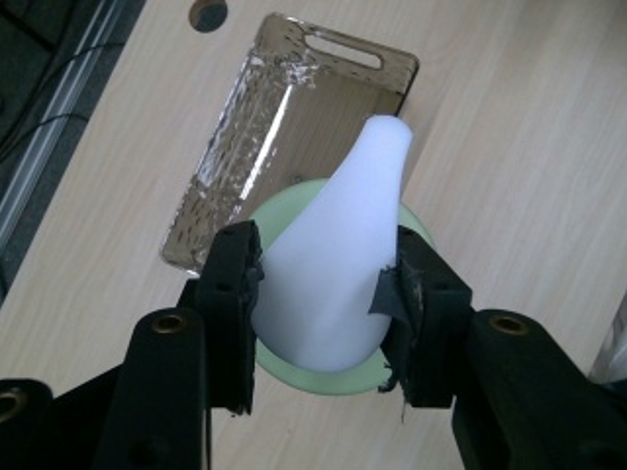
The vector from the bin seen at (x=253, y=147) to the spot at pixel (x=355, y=55) has a length of 142 millimeters.
The direct distance between the spot at pixel (x=285, y=132) and the spot at pixel (x=236, y=165) works out to 65 millimeters.
The spot at pixel (x=271, y=263) and the spot at pixel (x=187, y=363) sit about 46 millimeters from each other.
Seen from the camera, the bin seen at (x=253, y=147) lies at a depth of 470 millimeters.
In this image, the depth of the spot at pixel (x=349, y=57) is roughly 435 millimeters.
From the lens, the spot at pixel (x=187, y=363) is about 62 millimeters away.
The segment joining the spot at pixel (x=349, y=57) and the spot at pixel (x=151, y=145) has a length of 244 millimeters.
